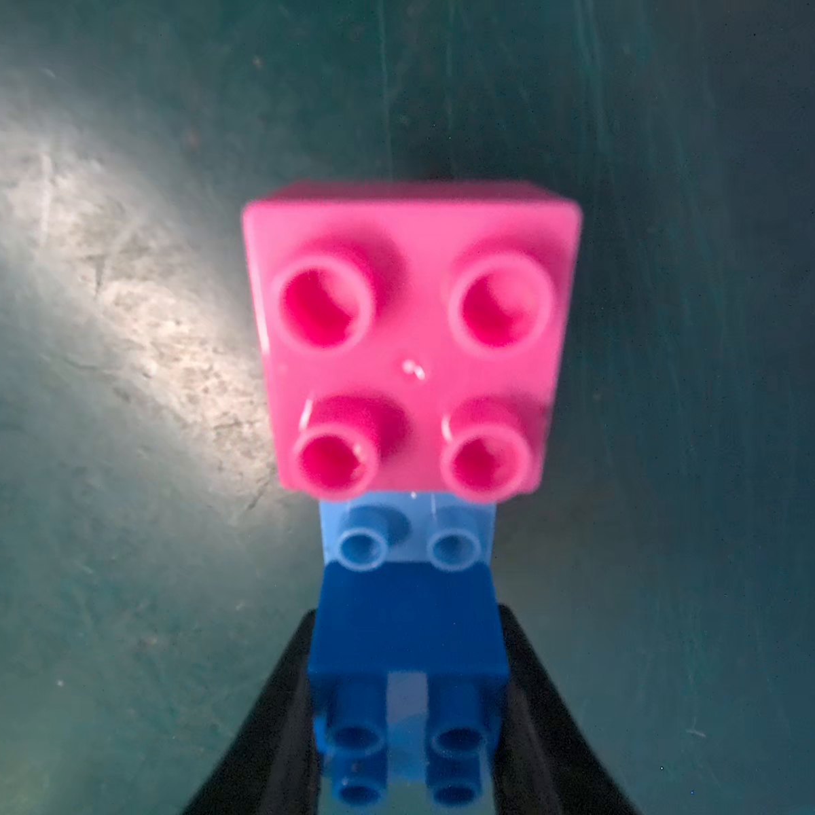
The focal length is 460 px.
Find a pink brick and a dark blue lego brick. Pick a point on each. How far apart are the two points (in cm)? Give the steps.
Pink brick: pixel (413, 284), depth ≈ 5.4 cm
Dark blue lego brick: pixel (381, 686), depth ≈ 6.9 cm
Offset across the image ≈ 5.3 cm
Depth offset = 6.9 - 5.4 = 1.5 cm
Straight-line distance = √(offset across the image² + depth offset²) = √(5.3² + 1.5²) = 5.5 cm
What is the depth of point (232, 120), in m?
0.079
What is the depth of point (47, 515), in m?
0.109
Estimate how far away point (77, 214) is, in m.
0.085
